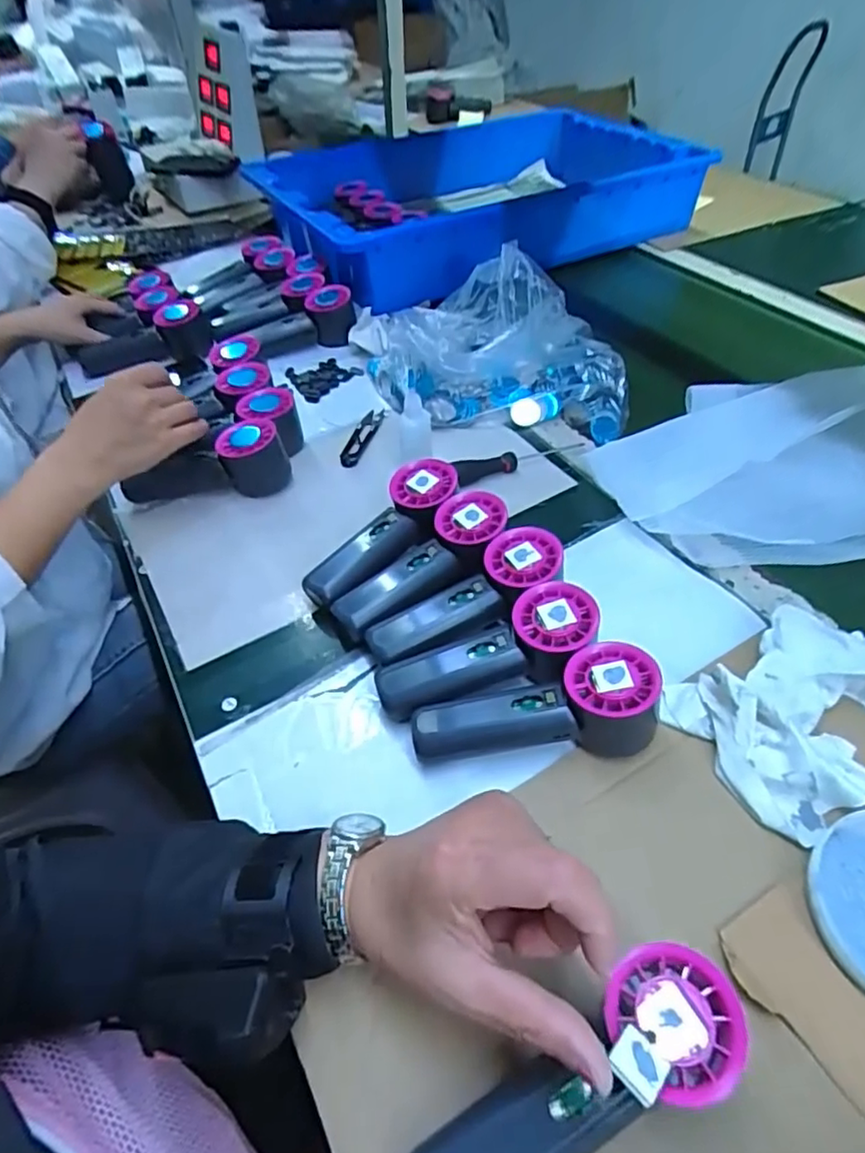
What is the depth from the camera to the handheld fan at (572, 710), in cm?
40.0
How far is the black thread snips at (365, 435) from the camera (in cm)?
64.9
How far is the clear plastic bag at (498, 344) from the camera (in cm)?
68.0
